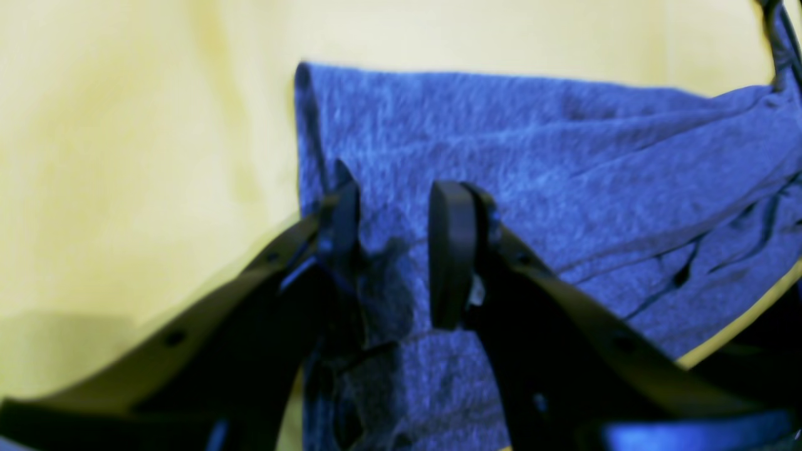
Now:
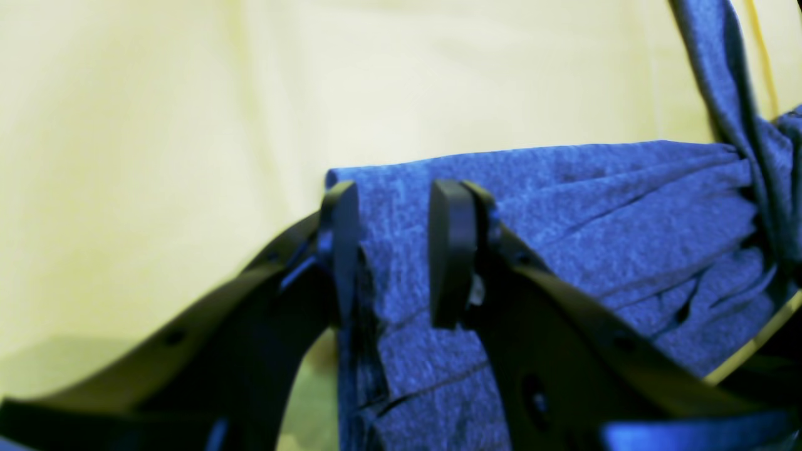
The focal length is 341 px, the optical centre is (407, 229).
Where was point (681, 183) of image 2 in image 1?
[691, 136]
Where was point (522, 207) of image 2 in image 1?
[525, 141]
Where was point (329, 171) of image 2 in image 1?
[300, 66]
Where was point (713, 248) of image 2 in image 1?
[717, 211]
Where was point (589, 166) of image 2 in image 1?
[600, 104]
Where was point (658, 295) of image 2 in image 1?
[657, 257]
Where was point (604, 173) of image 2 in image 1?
[615, 114]
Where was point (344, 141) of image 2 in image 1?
[319, 34]
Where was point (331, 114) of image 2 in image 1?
out of view
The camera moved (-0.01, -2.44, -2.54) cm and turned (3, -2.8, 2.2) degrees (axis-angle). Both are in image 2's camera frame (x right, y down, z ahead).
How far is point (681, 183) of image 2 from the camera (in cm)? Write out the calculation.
Match in image 1: (691, 136)
Lens distortion: small
Without the rotation = (691, 136) rotated by (-3, 2.8, -2.2) degrees = (713, 140)
Shift in y = 140 - 183 = -43 px
Pixels from centre = 140 - 229 = -89 px
Depth = (focal length * move down - pixels from centre * move ahead) / shift = (341 * (-2.44) - (-89) * (-2.54)) / (-43) = (-832.04 - 226.06) / (-43) = -1058.1 / (-43) = 24.6 cm
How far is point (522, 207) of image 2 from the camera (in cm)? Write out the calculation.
Match in image 1: (525, 141)
Lens distortion: small
Without the rotation = (525, 141) rotated by (-3, 2.8, -2.2) degrees = (539, 154)
Shift in y = 154 - 207 = -53 px
Pixels from centre = 154 - 229 = -75 px
Depth = (focal length * move down - pixels from centre * move ahead) / shift = (341 * (-2.44) - (-75) * (-2.54)) / (-53) = (-832.04 - 190.5) / (-53) = -1022.54 / (-53) = 19.3 cm
